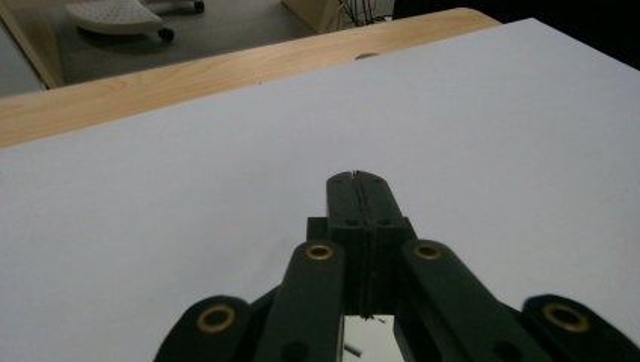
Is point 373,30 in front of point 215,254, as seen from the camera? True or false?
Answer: False.
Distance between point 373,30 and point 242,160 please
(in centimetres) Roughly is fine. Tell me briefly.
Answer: ~29 cm
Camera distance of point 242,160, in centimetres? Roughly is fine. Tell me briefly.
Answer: Roughly 23 cm from the viewpoint.
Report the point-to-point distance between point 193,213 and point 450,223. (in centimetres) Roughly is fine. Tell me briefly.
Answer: Estimated: 16 cm.
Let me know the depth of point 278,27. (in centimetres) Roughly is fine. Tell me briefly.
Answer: About 176 cm.
